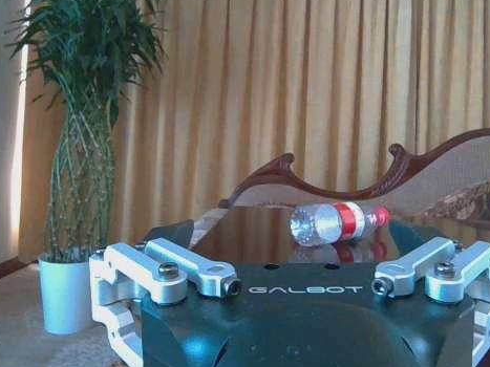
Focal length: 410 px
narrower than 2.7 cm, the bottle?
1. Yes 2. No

2.

